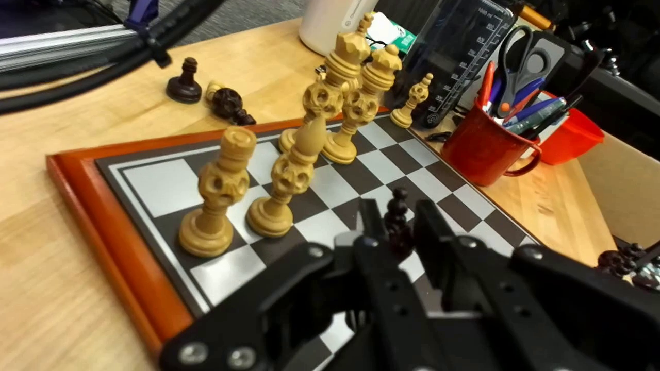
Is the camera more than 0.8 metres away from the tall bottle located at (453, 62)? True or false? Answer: false
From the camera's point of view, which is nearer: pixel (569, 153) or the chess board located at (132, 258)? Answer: chess board located at (132, 258)
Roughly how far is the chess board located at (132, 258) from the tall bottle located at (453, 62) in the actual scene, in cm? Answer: 41.1
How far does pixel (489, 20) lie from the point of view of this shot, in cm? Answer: 42.8
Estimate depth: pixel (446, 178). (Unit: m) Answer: 0.407
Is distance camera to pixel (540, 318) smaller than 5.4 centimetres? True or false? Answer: false
